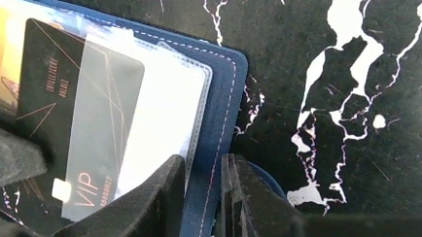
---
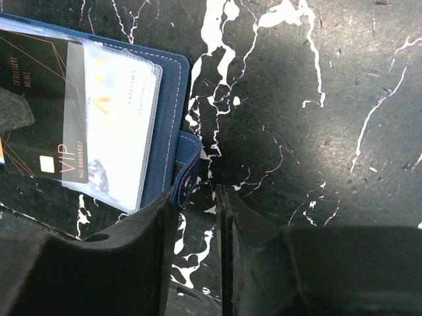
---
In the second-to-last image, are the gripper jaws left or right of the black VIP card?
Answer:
right
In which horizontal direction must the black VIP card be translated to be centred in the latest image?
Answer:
right
